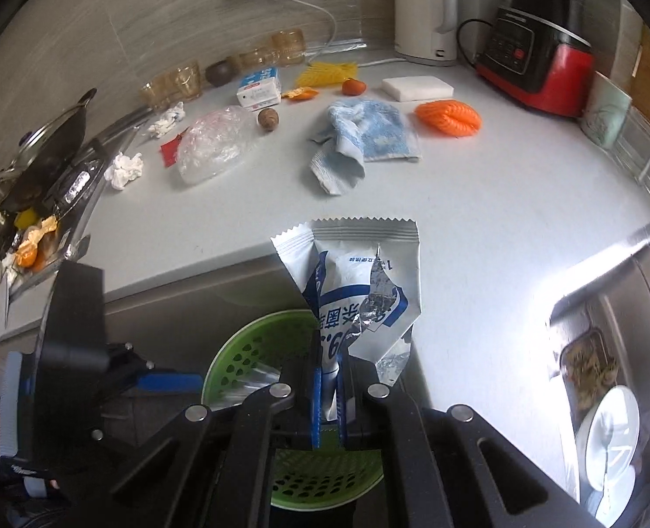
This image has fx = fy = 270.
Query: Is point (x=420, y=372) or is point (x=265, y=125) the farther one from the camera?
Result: point (x=265, y=125)
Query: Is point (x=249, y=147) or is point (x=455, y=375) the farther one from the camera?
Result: point (x=249, y=147)
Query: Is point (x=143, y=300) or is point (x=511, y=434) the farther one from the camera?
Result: point (x=143, y=300)
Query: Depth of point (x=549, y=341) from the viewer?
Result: 14.5 centimetres
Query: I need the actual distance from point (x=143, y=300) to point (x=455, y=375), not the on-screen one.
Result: 33.4 centimetres
